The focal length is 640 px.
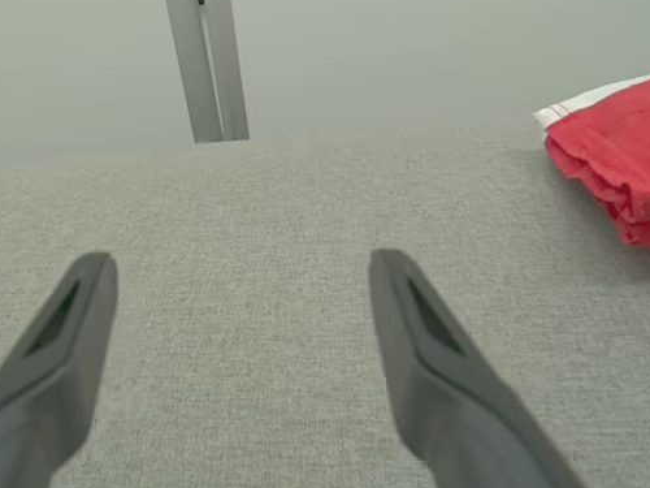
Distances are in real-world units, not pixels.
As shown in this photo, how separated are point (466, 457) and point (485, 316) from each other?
0.223m

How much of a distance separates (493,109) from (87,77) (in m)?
0.508

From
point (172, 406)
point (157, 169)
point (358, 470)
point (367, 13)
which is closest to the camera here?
point (358, 470)

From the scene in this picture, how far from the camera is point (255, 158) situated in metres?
0.465

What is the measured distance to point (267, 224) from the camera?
36.9 centimetres

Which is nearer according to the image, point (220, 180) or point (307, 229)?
point (307, 229)

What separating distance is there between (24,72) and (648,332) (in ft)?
2.532

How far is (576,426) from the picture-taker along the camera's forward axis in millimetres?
248

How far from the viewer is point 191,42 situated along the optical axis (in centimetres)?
76.9

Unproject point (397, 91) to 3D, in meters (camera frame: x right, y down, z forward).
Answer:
(0.086, -0.184, 0.791)

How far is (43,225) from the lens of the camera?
15.33 inches

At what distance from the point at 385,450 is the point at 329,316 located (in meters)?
0.073

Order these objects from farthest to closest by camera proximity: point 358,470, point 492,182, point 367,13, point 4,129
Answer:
point 4,129, point 367,13, point 492,182, point 358,470

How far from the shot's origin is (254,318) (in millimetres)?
300

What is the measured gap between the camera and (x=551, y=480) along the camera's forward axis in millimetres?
72

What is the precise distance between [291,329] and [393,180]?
0.496ft

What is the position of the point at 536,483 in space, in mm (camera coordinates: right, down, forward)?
(22, 25, 72)

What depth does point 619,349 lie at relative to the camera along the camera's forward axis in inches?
10.91

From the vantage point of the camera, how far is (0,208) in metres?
0.417

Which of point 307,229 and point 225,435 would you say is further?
point 307,229

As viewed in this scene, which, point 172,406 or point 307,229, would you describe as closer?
point 172,406

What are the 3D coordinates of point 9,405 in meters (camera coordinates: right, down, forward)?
(-0.038, 0.020, 0.073)

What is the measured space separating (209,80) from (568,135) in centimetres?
51.4
